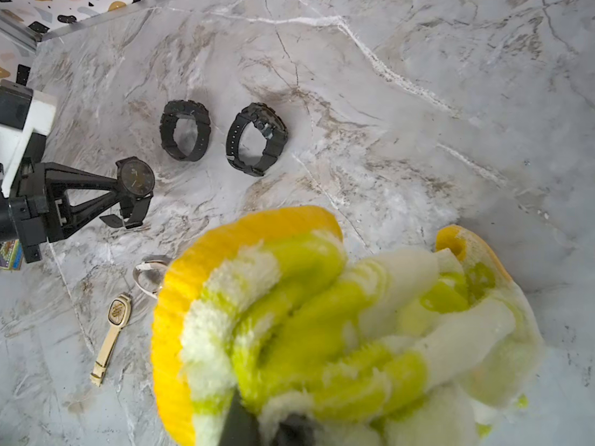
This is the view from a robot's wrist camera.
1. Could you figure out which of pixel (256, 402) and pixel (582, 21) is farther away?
pixel (582, 21)
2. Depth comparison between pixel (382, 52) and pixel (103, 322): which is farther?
pixel (103, 322)
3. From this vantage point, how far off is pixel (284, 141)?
roughly 16.7 inches
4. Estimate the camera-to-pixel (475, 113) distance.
roughly 14.4 inches
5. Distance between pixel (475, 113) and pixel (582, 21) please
roughly 4.6 inches
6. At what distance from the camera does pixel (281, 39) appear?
roughly 18.6 inches
